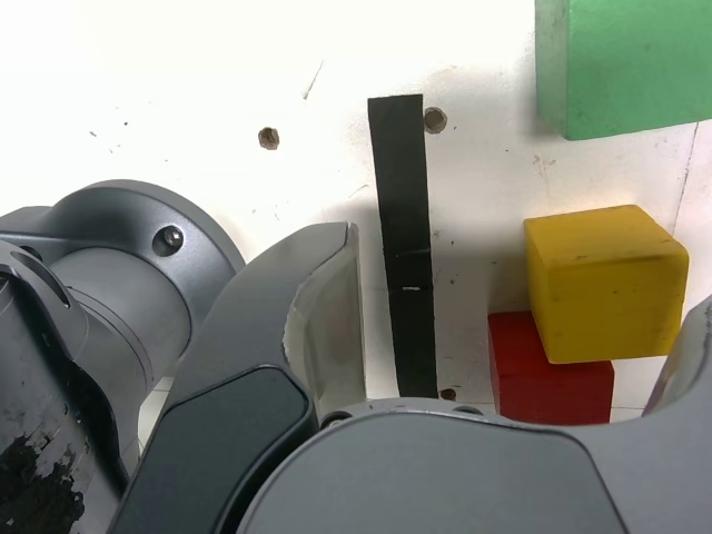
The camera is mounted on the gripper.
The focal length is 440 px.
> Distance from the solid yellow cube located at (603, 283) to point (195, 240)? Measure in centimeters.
15.5
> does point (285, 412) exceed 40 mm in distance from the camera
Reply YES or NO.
YES
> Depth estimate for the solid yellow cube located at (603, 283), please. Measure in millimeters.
136
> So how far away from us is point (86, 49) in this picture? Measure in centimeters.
16.5
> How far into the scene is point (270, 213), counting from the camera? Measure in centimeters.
18.7
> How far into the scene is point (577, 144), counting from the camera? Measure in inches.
6.1
